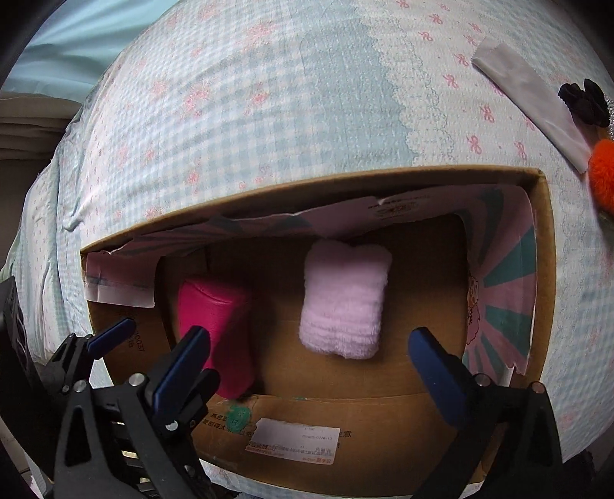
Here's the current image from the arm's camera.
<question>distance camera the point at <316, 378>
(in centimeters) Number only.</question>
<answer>18.8</answer>
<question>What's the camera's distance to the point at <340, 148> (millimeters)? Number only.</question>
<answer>166</answer>
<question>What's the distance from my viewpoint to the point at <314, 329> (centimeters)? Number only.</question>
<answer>14.3</answer>
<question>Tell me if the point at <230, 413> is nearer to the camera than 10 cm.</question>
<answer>Nope.</answer>
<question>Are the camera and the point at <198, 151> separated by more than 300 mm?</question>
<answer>Nope.</answer>
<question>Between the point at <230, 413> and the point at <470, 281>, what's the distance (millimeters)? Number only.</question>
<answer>224</answer>
